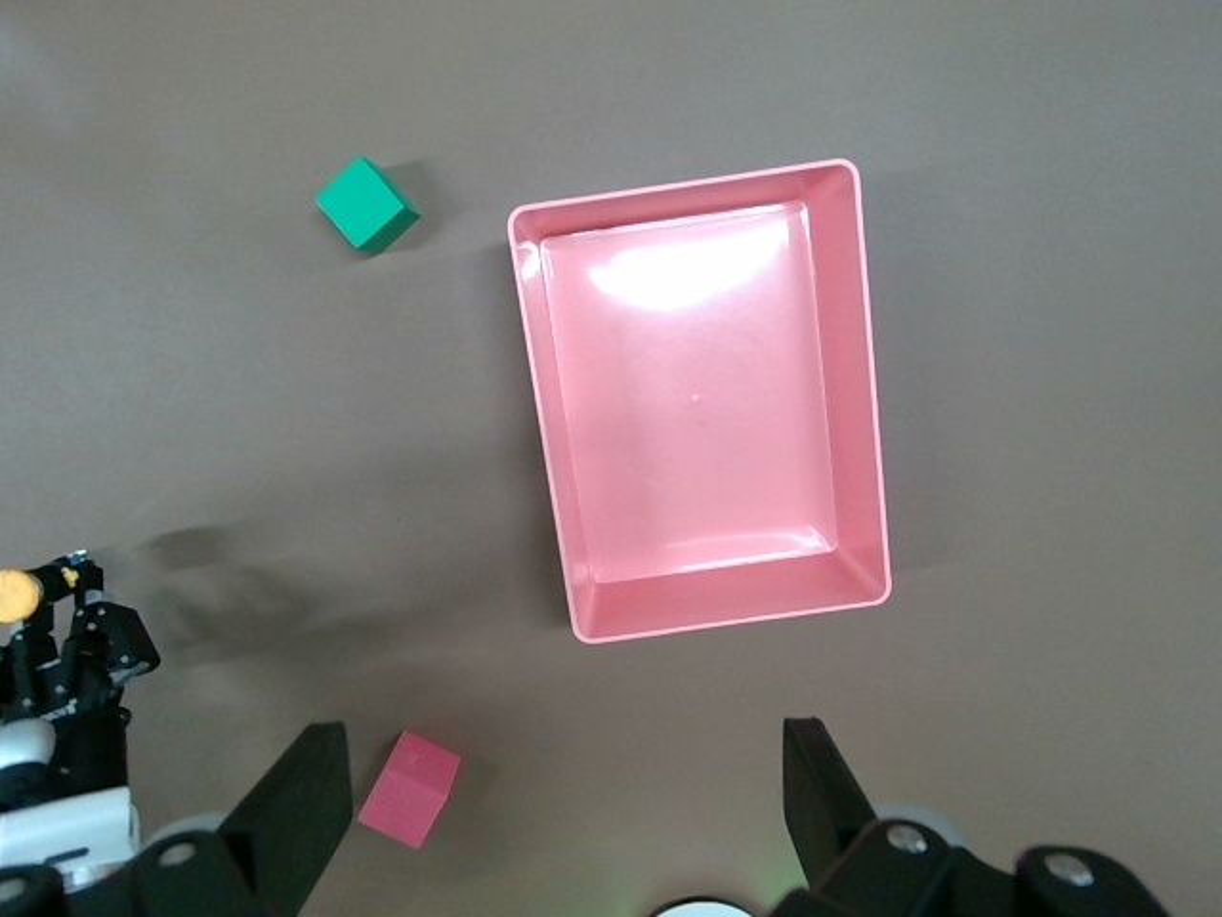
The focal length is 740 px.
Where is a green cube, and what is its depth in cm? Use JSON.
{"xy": [363, 201], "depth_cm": 54.4}
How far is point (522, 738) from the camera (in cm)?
68.2
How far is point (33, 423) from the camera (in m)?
0.630
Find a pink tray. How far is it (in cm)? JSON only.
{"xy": [697, 310], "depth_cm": 60.5}
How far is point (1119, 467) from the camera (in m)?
0.627
